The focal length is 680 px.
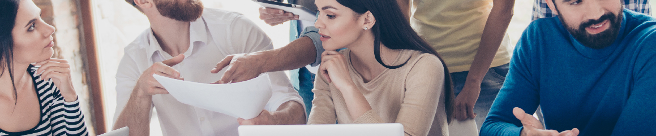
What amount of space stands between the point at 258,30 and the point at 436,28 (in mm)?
566

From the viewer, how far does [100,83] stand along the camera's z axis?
363 centimetres

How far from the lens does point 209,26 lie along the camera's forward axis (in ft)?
7.01

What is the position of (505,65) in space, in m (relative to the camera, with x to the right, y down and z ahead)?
(0.57, -0.01, 2.19)

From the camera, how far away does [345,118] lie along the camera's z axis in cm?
181

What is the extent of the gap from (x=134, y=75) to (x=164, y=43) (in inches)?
5.5

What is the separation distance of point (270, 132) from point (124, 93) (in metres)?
0.89

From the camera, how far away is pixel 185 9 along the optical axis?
2087mm

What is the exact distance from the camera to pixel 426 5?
217cm

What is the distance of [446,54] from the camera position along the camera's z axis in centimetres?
217

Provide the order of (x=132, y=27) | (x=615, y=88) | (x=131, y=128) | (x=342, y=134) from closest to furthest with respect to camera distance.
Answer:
(x=342, y=134) → (x=615, y=88) → (x=131, y=128) → (x=132, y=27)

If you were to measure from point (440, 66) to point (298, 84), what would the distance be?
2.48 ft

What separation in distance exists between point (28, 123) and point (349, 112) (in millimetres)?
899

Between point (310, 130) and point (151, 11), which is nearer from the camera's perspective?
point (310, 130)

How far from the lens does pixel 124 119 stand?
6.38 ft

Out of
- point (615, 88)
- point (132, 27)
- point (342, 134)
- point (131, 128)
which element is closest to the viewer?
point (342, 134)

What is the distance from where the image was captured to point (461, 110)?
6.89 feet

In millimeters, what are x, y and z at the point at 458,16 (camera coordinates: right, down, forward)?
(412, -165, 2140)

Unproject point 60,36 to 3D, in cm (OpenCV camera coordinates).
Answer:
(-133, -16, 338)

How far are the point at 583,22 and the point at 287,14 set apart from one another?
91cm

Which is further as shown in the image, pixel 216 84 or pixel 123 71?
pixel 123 71

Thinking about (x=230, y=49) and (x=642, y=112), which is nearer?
(x=642, y=112)

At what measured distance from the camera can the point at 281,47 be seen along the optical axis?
77.8 inches
